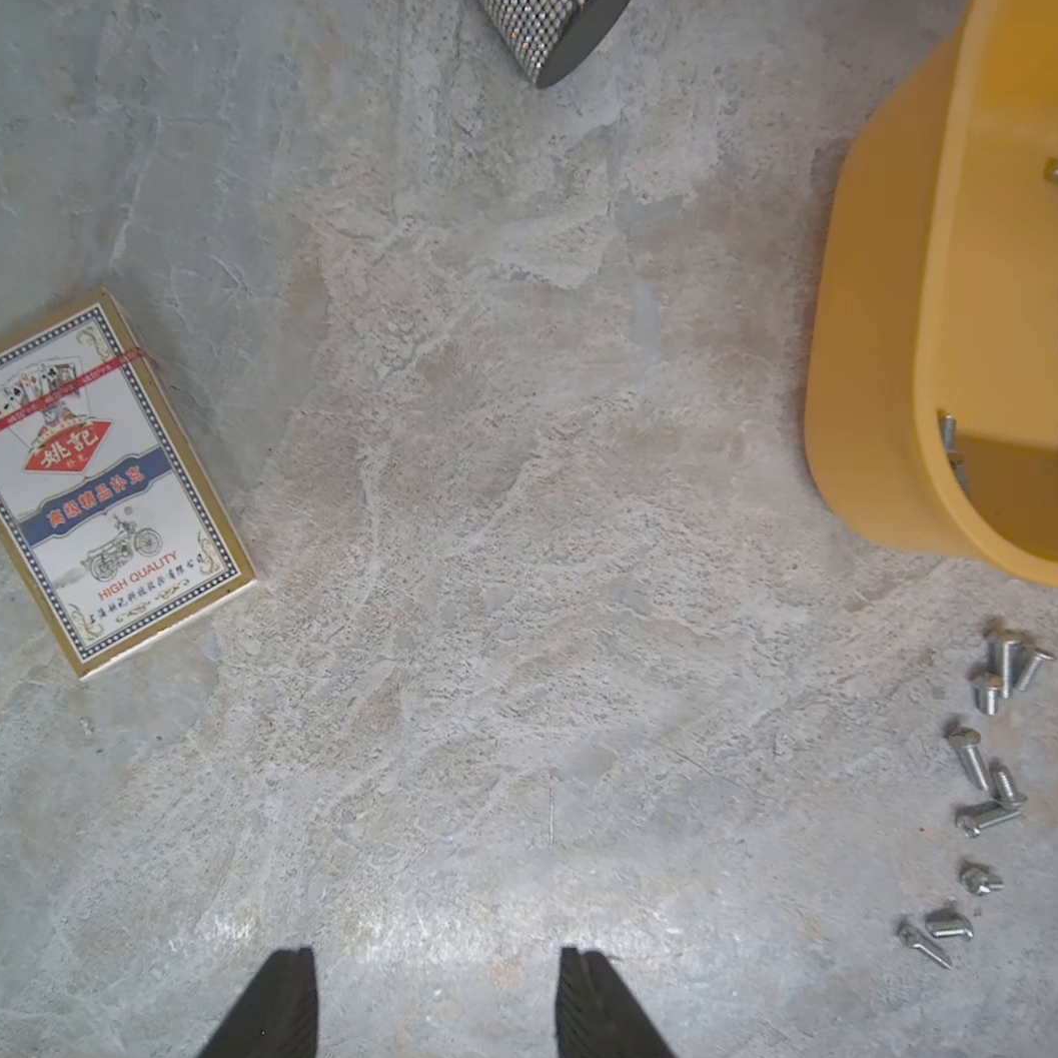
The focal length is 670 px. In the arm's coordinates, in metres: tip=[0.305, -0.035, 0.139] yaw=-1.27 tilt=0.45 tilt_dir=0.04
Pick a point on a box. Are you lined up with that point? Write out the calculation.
Box: pixel (51, 415)
Spot straight below the gripper: (399, 736)
Error right in the image ~ -0.097 m
Error up in the image ~ 0.092 m
Image right, in the arm's axes = (cos(yaw), sin(yaw)) = (cos(-1.27), sin(-1.27)) = (0.296, -0.955)
Image up, in the arm's axes = (-sin(yaw), cos(yaw)) = (0.955, 0.296)
Move = error right * image right + error up * image up = -0.097 * (0.296, -0.955) + 0.092 * (0.955, 0.296) = (0.059, 0.120) m
New position = tip + move = (0.305, -0.035) + (0.059, 0.120) = (0.364, 0.085) m
Length of the move = sqrt(0.059**2 + 0.120**2) = 0.134 m
Lined up (within 0.02 m)? 0.134 >= 0.02, so no
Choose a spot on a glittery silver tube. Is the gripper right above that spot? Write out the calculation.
Glittery silver tube: pixel (552, 6)
Spot straight below the gripper: (399, 736)
Error right in the image ~ 0.040 m
Error up in the image ~ 0.195 m
Image right, in the arm's axes = (cos(yaw), sin(yaw)) = (cos(-1.27), sin(-1.27)) = (0.296, -0.955)
Image up, in the arm's axes = (-sin(yaw), cos(yaw)) = (0.955, 0.296)
Move = error right * image right + error up * image up = 0.040 * (0.296, -0.955) + 0.195 * (0.955, 0.296) = (0.198, 0.020) m
New position = tip + move = (0.305, -0.035) + (0.198, 0.020) = (0.503, -0.015) m
Length of the move = sqrt(0.198**2 + 0.020**2) = 0.199 m
Lined up (within 0.02 m)? 0.199 >= 0.02, so no
